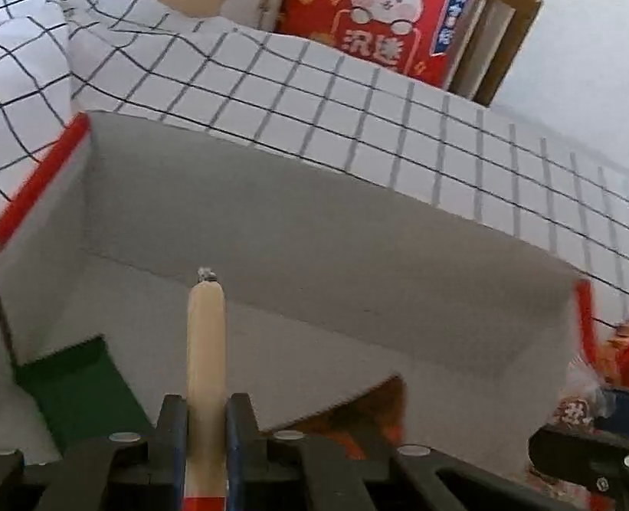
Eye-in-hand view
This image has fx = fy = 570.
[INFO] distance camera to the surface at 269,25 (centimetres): 94.6
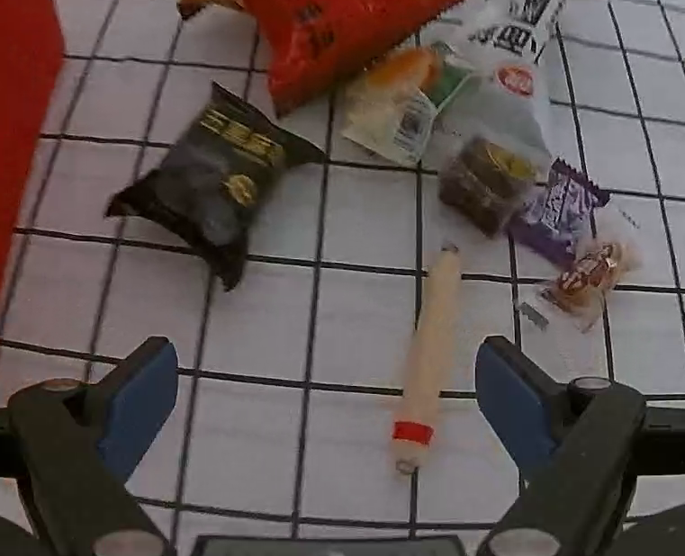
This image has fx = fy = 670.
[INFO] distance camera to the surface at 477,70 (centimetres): 27.0
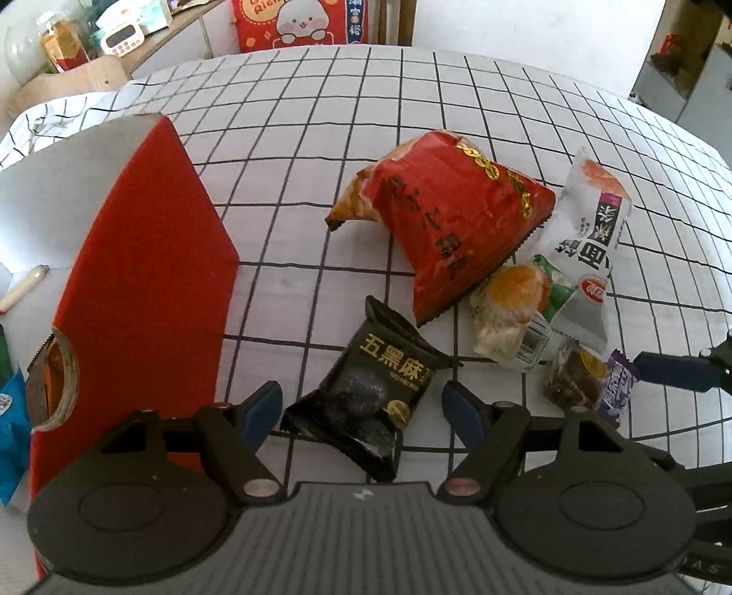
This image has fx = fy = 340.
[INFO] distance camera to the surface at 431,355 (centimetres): 14.8
